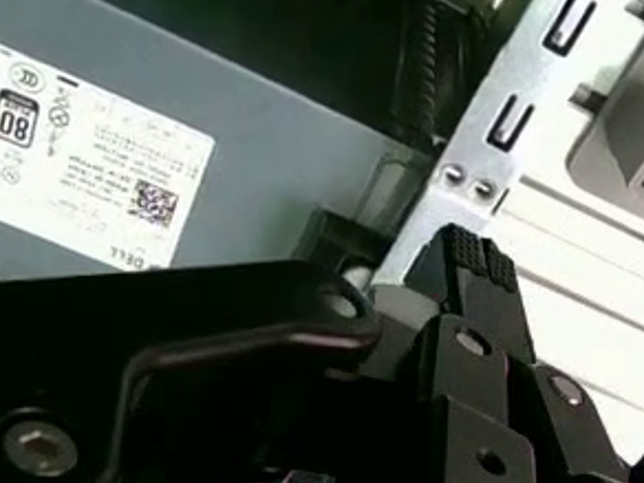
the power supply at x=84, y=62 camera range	198 millimeters
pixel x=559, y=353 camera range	407 millimeters
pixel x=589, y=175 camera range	358 millimeters
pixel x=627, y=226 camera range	373 millimeters
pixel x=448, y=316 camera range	122 millimeters
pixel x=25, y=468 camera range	71 millimeters
